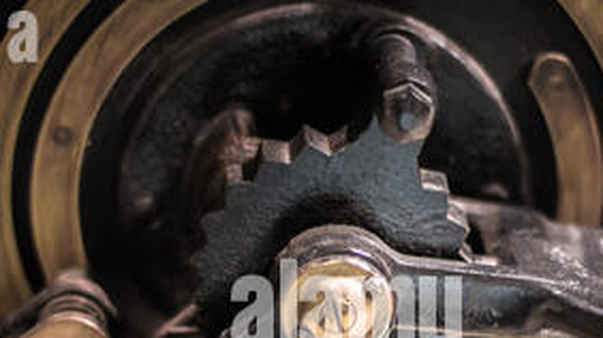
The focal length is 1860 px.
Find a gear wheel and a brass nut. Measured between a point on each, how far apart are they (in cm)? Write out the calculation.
Gear wheel: pixel (323, 200), depth ≈ 43.3 cm
Brass nut: pixel (338, 309), depth ≈ 41.8 cm
Difference across the image ≈ 2.6 cm
Depth difference = 43.3 - 41.8 = 1.5 cm
Distance = √(difference across the image² + depth difference²) = √(2.6² + 1.5²) = 3.0 cm
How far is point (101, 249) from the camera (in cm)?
49.1
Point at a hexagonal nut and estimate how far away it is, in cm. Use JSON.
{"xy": [407, 114], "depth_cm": 42.3}
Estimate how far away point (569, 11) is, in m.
0.465
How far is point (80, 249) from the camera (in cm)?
48.6
